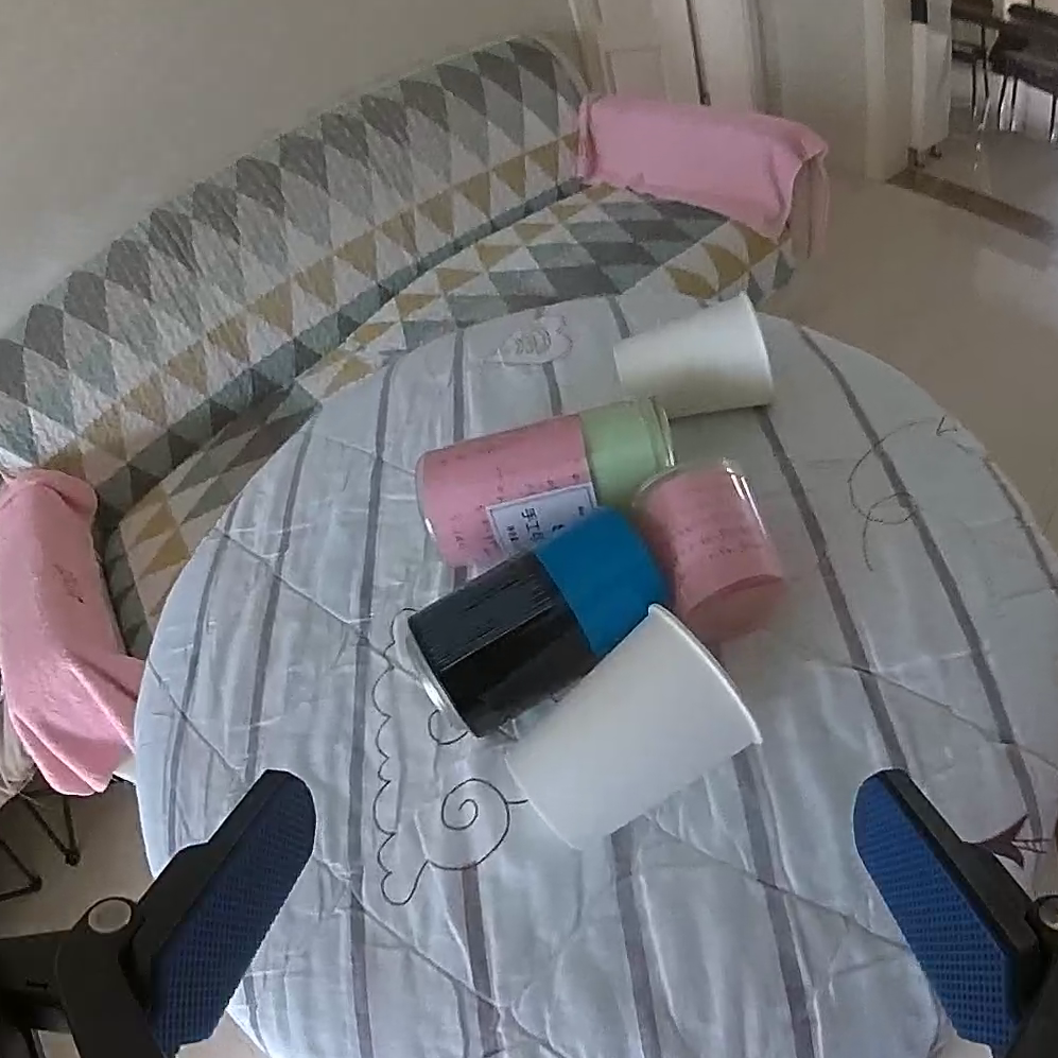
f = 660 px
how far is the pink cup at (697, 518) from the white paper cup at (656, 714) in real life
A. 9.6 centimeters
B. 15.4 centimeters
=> A
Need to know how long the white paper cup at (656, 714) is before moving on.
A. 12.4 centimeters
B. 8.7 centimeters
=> B
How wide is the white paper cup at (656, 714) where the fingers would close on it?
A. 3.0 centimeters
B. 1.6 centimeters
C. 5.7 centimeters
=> C
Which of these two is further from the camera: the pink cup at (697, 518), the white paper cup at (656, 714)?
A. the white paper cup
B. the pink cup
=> B
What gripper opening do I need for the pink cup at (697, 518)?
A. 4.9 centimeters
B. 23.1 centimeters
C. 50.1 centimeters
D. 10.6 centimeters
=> A
